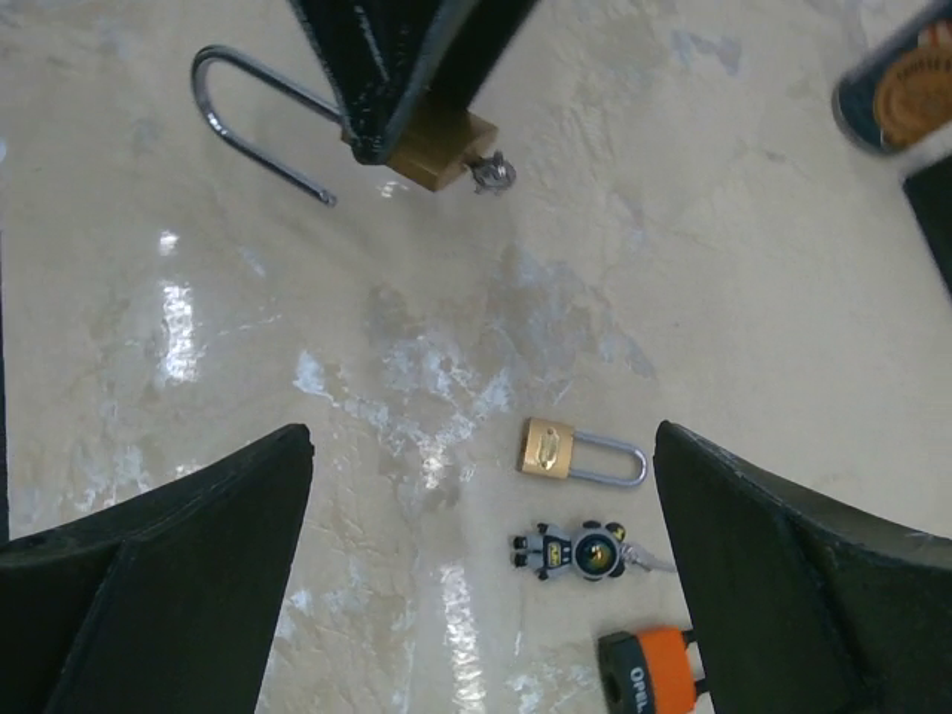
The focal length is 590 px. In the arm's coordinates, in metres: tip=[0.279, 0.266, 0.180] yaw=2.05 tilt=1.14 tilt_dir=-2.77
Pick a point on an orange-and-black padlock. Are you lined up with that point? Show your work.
Orange-and-black padlock: at (647, 677)
Where the gripper would land if lowered straight down: (415, 477)
Error right in the image ~ 0.114 m
Error up in the image ~ -0.099 m
Image right, in the arm's axes = (cos(yaw), sin(yaw)) = (cos(2.05), sin(2.05)) = (-0.461, 0.887)
Image up, in the arm's axes = (-sin(yaw), cos(yaw)) = (-0.887, -0.461)
Move = error right * image right + error up * image up = 0.114 * (-0.461, 0.887) + (-0.099) * (-0.887, -0.461) = (0.035, 0.147) m
New position = tip + move = (0.279, 0.266) + (0.035, 0.147) = (0.314, 0.413) m
Length of the move = sqrt(0.035**2 + 0.147**2) = 0.151 m
Lined up (within 0.02 m)? 0.151 >= 0.02, so no
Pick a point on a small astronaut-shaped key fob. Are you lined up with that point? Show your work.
Small astronaut-shaped key fob: at (580, 552)
Where the gripper would land if lowered straight down: (415, 477)
Error right in the image ~ 0.083 m
Error up in the image ~ -0.038 m
Image right, in the arm's axes = (cos(yaw), sin(yaw)) = (cos(2.05), sin(2.05)) = (-0.461, 0.887)
Image up, in the arm's axes = (-sin(yaw), cos(yaw)) = (-0.887, -0.461)
Move = error right * image right + error up * image up = 0.083 * (-0.461, 0.887) + (-0.038) * (-0.887, -0.461) = (-0.005, 0.091) m
New position = tip + move = (0.279, 0.266) + (-0.005, 0.091) = (0.274, 0.357) m
Length of the move = sqrt((-0.005)**2 + 0.091**2) = 0.091 m
Lined up (within 0.02 m)? 0.091 >= 0.02, so no
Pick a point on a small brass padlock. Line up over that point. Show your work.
Small brass padlock: at (546, 448)
Where the gripper would land if lowered straight down: (415, 477)
Error right in the image ~ 0.068 m
Error up in the image ~ 0.015 m
Image right, in the arm's axes = (cos(yaw), sin(yaw)) = (cos(2.05), sin(2.05)) = (-0.461, 0.887)
Image up, in the arm's axes = (-sin(yaw), cos(yaw)) = (-0.887, -0.461)
Move = error right * image right + error up * image up = 0.068 * (-0.461, 0.887) + 0.015 * (-0.887, -0.461) = (-0.045, 0.053) m
New position = tip + move = (0.279, 0.266) + (-0.045, 0.053) = (0.234, 0.319) m
Length of the move = sqrt((-0.045)**2 + 0.053**2) = 0.070 m
Lined up already (within 0.02 m)? 0.070 >= 0.02, so no
